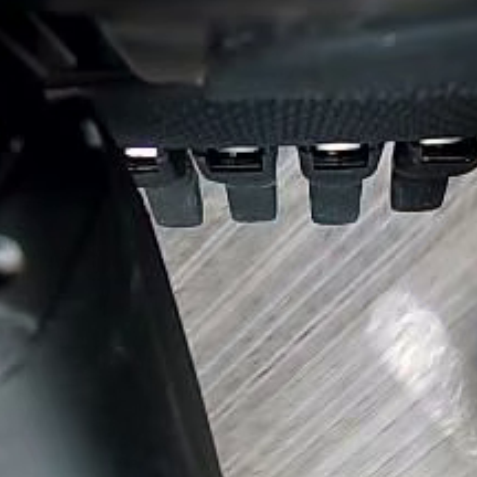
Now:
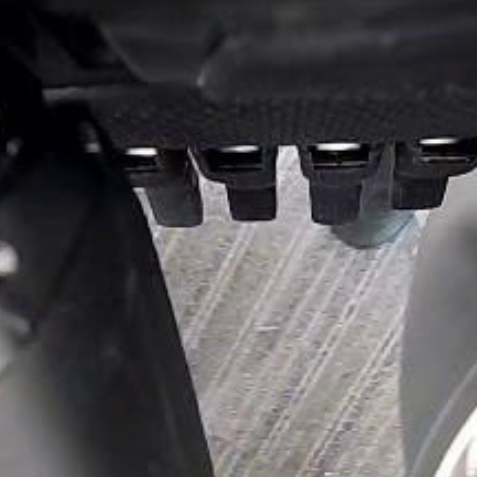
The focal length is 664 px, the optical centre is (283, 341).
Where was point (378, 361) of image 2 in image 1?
out of view
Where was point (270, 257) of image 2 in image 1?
hidden
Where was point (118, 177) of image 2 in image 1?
on the gripper
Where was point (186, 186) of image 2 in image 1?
on the gripper
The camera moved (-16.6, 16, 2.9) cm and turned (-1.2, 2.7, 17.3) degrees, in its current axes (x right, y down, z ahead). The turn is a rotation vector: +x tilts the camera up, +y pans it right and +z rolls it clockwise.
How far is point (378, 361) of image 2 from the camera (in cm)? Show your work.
Same point in image 1: out of view, so can't triangulate
Depth ≈ 62.8 cm
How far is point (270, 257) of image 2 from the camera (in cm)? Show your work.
Same point in image 1: hidden, so can't triangulate
Depth ≈ 61.9 cm
